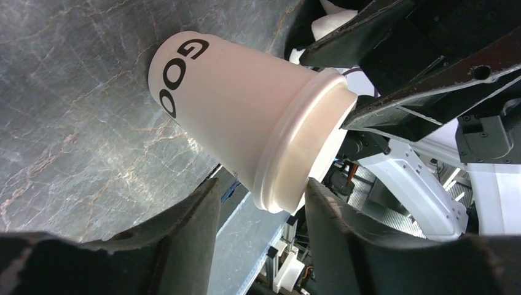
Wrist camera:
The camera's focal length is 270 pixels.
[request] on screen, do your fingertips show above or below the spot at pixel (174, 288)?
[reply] above
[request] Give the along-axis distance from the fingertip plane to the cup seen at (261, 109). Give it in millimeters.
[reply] 13 mm
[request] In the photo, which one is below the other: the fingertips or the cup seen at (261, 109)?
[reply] the fingertips
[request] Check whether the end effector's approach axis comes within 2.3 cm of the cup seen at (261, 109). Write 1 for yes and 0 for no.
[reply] 0
